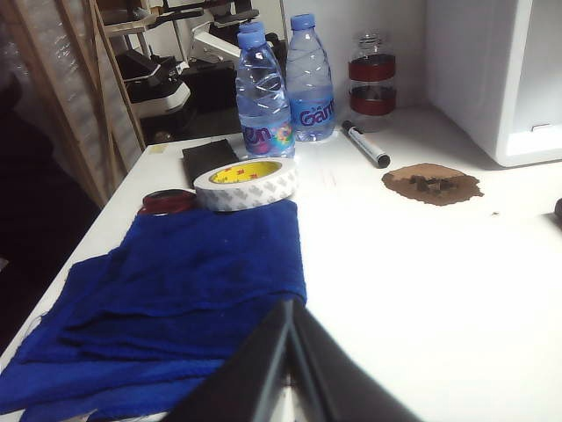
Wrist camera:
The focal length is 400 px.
Depth to the point at (143, 184), please. Round it.
=> Around 0.55 m.
depth of the point at (248, 322)
Round it.
=> The point at (248, 322) sits about 0.30 m away.
how far is the point at (143, 184) from the point at (248, 322) in real life
Round it.
=> I get 0.32 m.
Depth reading at the point at (470, 313)? Round it.
=> Maybe 0.28 m.
Please report the distance between the lens and the point at (286, 275). Round it.
=> Approximately 0.33 m.
Estimate the camera's range to the point at (447, 220). Round it.
=> Looks like 0.37 m.
Estimate how far the point at (178, 263) lies from the point at (286, 275) in the physical scene. Round it.
=> It comes to 0.10 m.
What's the distance from my viewpoint to the point at (355, 267)? Round it.
=> About 0.34 m.
